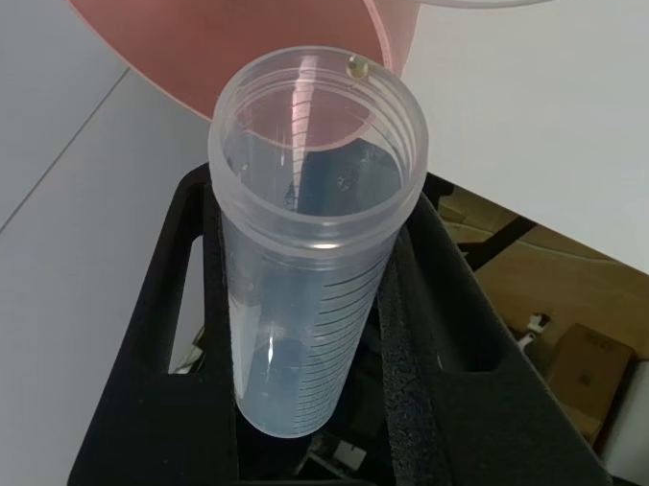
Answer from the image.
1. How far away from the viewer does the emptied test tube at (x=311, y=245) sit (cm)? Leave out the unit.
9.8
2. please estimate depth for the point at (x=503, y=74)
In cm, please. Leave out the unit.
27.7
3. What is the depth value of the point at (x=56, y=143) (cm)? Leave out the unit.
37.6
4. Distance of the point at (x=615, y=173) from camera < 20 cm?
no
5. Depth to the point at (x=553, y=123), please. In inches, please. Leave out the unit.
11.4
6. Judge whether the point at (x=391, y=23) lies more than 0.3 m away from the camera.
no
